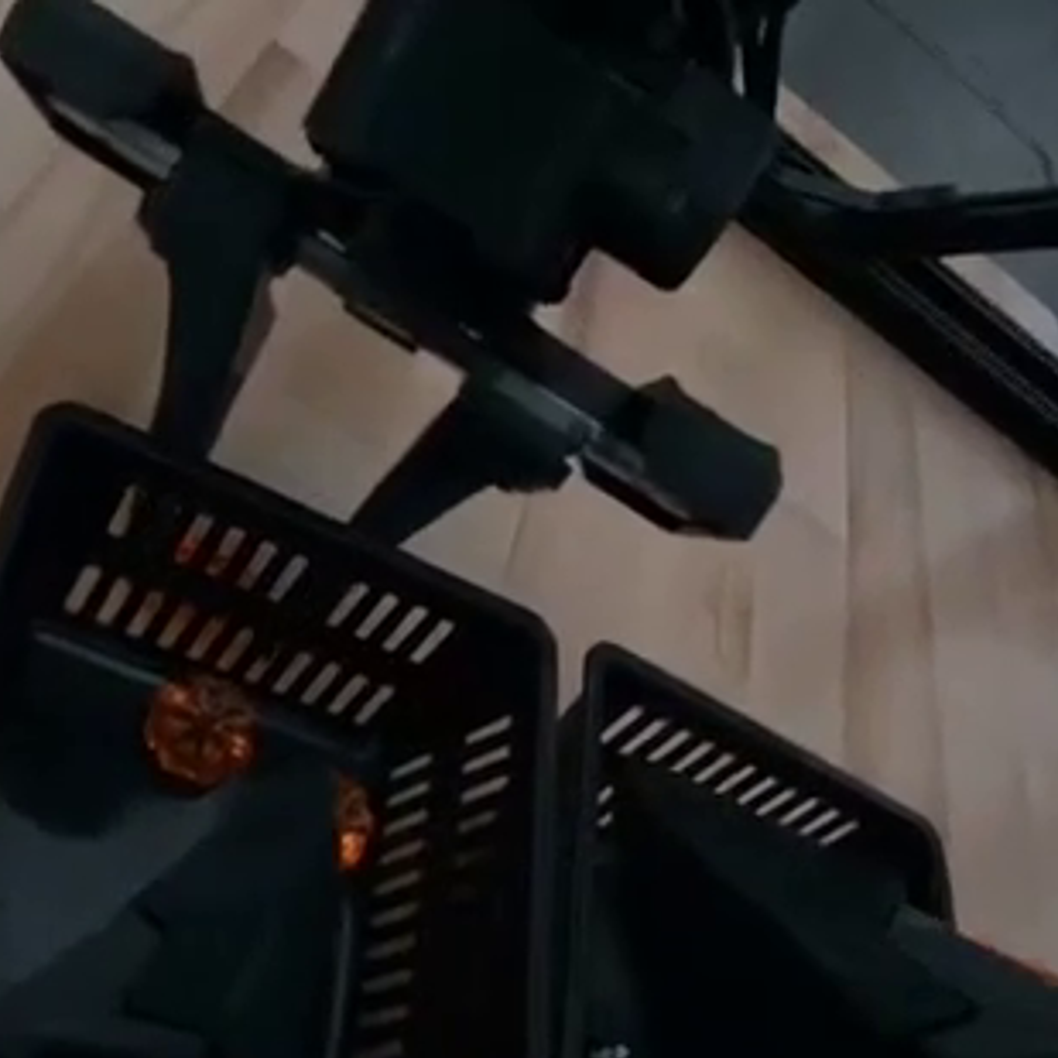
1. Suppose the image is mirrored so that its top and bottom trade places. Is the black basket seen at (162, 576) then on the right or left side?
left
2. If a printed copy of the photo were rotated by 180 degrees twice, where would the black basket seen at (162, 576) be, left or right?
left
